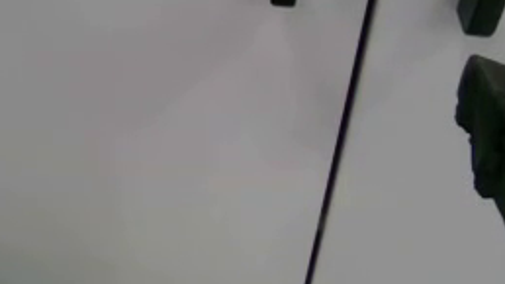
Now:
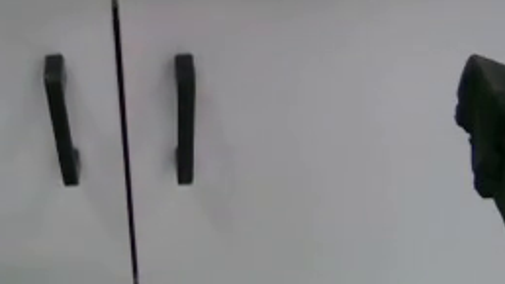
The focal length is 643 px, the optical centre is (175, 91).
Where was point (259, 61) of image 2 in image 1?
out of view
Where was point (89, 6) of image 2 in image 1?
out of view
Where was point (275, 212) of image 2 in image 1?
out of view
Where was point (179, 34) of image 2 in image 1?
out of view
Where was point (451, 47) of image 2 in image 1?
out of view
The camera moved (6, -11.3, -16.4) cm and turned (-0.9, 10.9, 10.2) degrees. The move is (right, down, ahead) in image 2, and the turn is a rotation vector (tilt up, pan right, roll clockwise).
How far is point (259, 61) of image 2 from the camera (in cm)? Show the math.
Same point in image 1: out of view, so can't triangulate
Depth ≈ 40.4 cm
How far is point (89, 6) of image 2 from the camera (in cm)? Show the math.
Same point in image 1: out of view, so can't triangulate
Depth ≈ 36.8 cm
